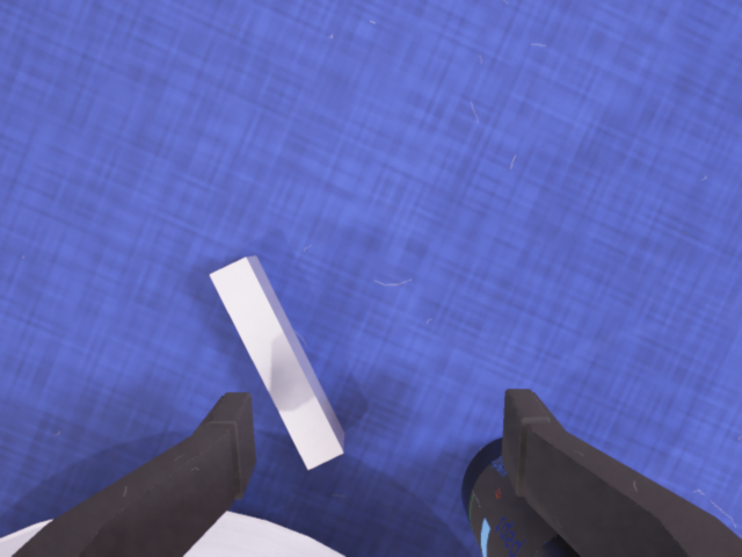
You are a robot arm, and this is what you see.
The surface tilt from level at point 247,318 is 0°.
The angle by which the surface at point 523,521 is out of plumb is 0°.
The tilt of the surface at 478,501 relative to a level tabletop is 90°.
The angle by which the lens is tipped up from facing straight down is 5°.
